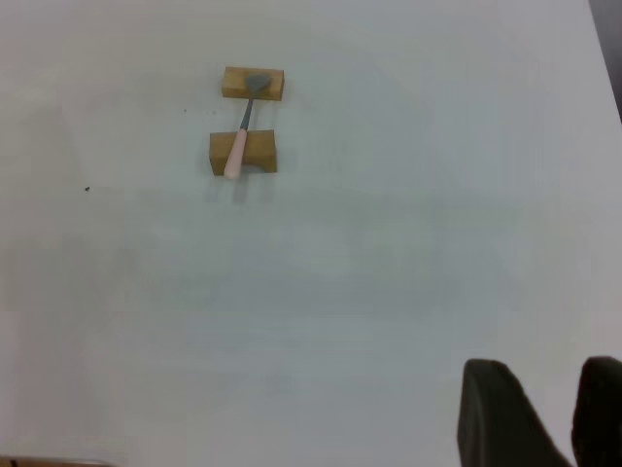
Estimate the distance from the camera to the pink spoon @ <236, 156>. Depth: 54.1 centimeters.
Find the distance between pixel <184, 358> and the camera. Pixel <184, 358> sits about 48.4 centimeters away.
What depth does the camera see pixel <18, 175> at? About 56.5 centimeters from the camera.
